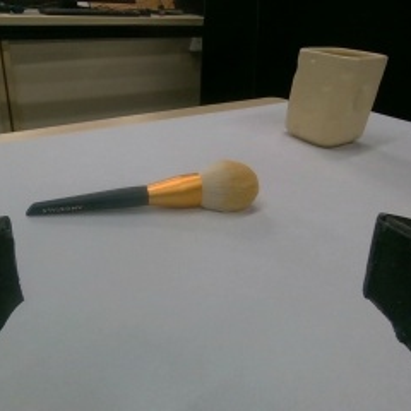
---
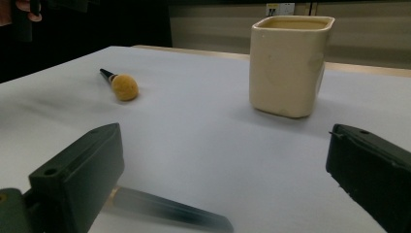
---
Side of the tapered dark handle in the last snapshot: left.
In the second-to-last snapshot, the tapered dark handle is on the left.
